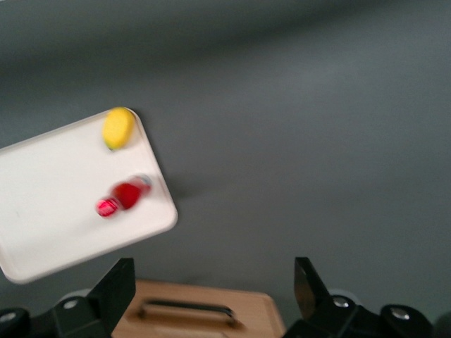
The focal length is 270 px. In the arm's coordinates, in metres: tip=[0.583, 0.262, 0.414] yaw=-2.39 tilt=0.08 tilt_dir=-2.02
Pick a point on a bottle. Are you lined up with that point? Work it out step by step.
Bottle: at (127, 193)
Going straight down, the gripper lands at: (209, 175)
Gap right in the image ≈ -0.131 m
Gap up in the image ≈ -0.008 m
Image right, in the arm's axes = (cos(yaw), sin(yaw)) = (cos(-2.39), sin(-2.39)) = (-0.731, -0.683)
Image up, in the arm's axes = (-sin(yaw), cos(yaw)) = (0.683, -0.731)
Move = gap right · image right + gap up · image up = -0.131 · (-0.731, -0.683) + (-0.008) · (0.683, -0.731) = (0.090, 0.095) m
New position = tip + move = (0.583, 0.262) + (0.090, 0.095) = (0.673, 0.357) m
Length of the move = √(0.090² + 0.095²) = 0.131 m
Lined up (within 0.02 m)? 0.131 ≥ 0.02, so no
